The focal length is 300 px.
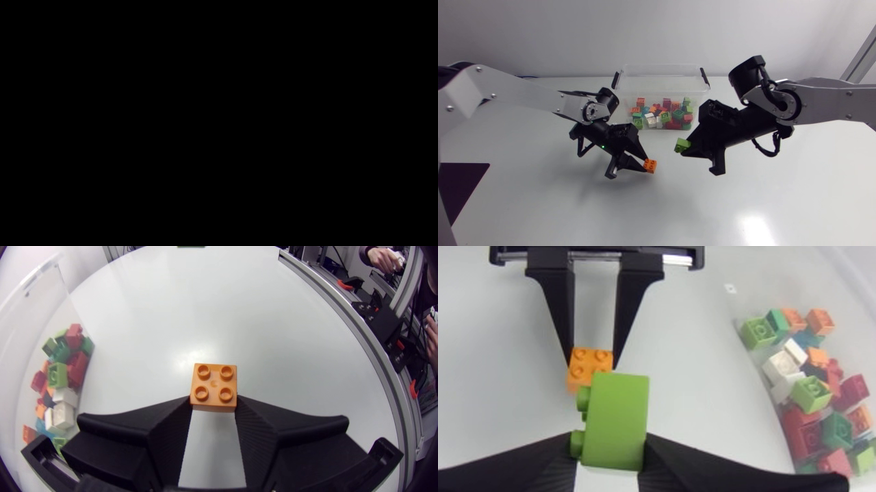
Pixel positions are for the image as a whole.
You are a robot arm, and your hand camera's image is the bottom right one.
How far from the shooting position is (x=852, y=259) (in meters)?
0.308

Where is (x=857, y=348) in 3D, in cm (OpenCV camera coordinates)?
(15.2, -1.3, 18.5)

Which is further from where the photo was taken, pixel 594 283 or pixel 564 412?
pixel 594 283

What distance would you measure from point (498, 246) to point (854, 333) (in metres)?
0.275

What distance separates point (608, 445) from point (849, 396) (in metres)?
0.205

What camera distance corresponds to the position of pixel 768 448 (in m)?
0.283

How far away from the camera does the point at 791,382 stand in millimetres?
278

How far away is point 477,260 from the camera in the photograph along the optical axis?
1.071 feet

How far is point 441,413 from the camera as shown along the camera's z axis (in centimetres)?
21.5

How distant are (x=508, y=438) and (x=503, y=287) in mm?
192

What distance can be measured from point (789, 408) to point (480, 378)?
1.019ft

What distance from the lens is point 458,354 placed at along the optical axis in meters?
0.251

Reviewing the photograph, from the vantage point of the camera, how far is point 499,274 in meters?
0.321

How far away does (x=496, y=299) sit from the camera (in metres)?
0.299

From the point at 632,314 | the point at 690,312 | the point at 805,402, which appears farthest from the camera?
the point at 690,312

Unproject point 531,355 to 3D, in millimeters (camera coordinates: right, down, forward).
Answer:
(-123, -13, 273)

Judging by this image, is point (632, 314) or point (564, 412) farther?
point (564, 412)
